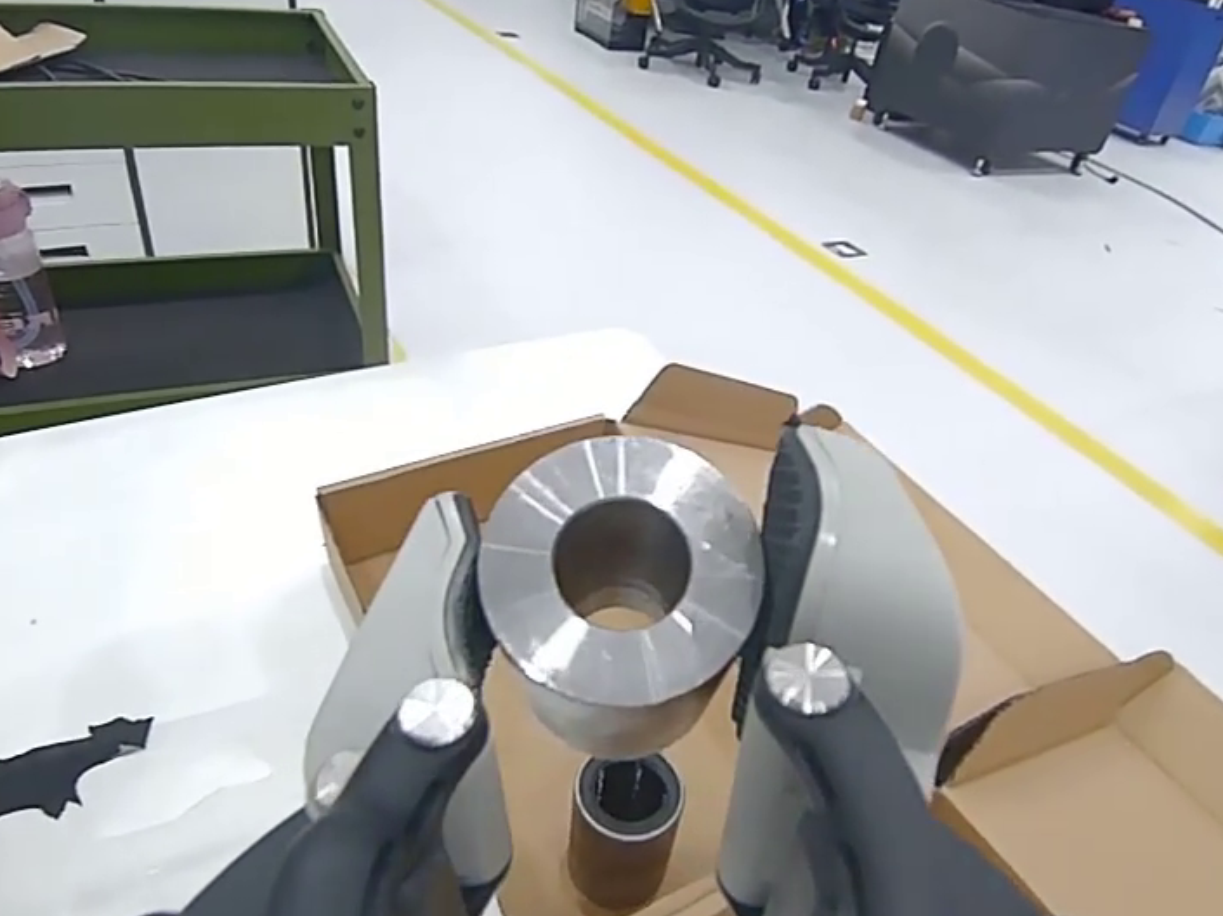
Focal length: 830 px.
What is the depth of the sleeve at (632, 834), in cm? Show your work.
Actual span: about 4.7 cm
Opposite edges: (570, 828), (674, 839)
Span in pixels = sqrt((674 - 570)^2 + (839 - 828)^2) = 105 px
Depth = focal length * actual span / span in pixels = 830 * 4.7 / 105 = 37.2 cm
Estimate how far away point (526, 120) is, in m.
3.088
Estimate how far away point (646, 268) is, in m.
2.272
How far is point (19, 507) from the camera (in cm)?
56.8
